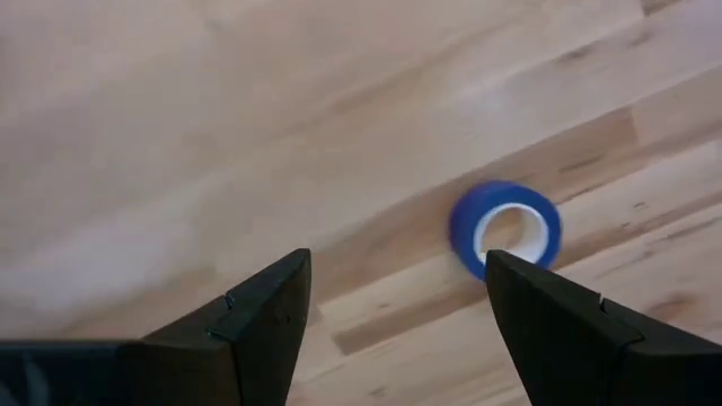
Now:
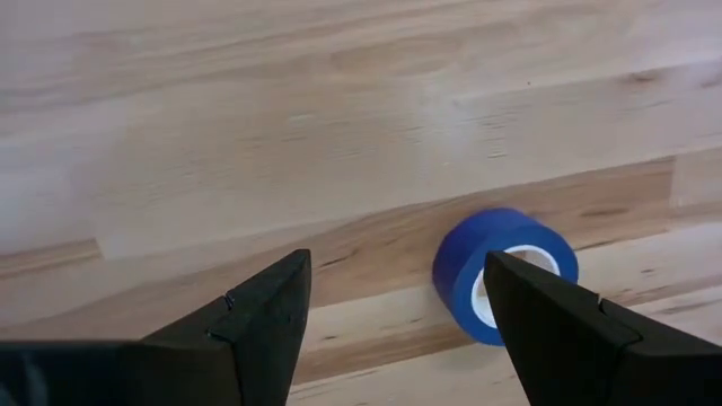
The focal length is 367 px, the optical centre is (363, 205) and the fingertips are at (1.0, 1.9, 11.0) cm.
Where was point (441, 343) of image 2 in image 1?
[471, 297]
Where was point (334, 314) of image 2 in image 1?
[382, 287]
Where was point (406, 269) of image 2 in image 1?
[428, 243]
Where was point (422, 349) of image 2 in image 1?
[458, 304]
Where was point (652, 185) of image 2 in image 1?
[618, 131]
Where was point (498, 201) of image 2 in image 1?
[485, 176]
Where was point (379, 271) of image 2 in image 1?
[407, 248]
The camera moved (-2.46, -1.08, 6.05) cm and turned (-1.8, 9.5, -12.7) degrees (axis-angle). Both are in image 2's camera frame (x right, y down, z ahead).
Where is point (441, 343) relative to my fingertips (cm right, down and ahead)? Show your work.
Same point in image 1: (471, 297)
Lens distortion: small
Without the rotation = (471, 297) rotated by (1.8, -9.5, 12.7) degrees = (387, 296)
Shift in x = 387 − 441 = -54 px
Pixels from centre = 387 − 363 = 24 px
Depth = (focal length × move right − pixels from centre × move ahead) / shift = (367 × (-2.46) − 24 × 6.05) / (-54) = (-902.82 − 145.2) / (-54) = -1048.02 / (-54) = 19.4 cm
Right of the camera = (x − centre x) × depth / focal length = (441 − 363) × 19.4 / 367 = 4.1 cm
Down from the camera = (y − centre y) × depth / focal length = (343 − 205) × 19.4 / 367 = 7.3 cm
Offset = (right, down, depth) − fingertips = (4.1, 7.3, 19.4) − (1.0, 1.9, 11.0) = (3.1, 5.4, 8.4) cm
Is that point where the fingertips would close? no
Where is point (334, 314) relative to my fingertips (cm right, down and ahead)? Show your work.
Same point in image 1: (382, 287)
Lens distortion: small
Without the rotation = (382, 287) rotated by (1.8, -9.5, 12.7) degrees = (304, 271)
Shift in y = 271 − 314 = -43 px
Pixels from centre = 271 − 205 = 66 px
Depth = (focal length × move down − pixels from centre × move ahead) / shift = (367 × (-1.08) − 66 × 6.05) / (-43) = (-396.36 − 399.3) / (-43) = -795.66 / (-43) = 18.5 cm
Right of the camera = (x − centre x) × depth / focal length = (334 − 363) × 18.5 / 367 = -1.5 cm
Down from the camera = (y − centre y) × depth / focal length = (314 − 205) × 18.5 / 367 = 5.5 cm
Offset = (right, down, depth) − fingertips = (-1.5, 5.5, 18.5) − (1.0, 1.9, 11.0) = (-2.5, 3.6, 7.5) cm
Is that point where the fingertips would close? no
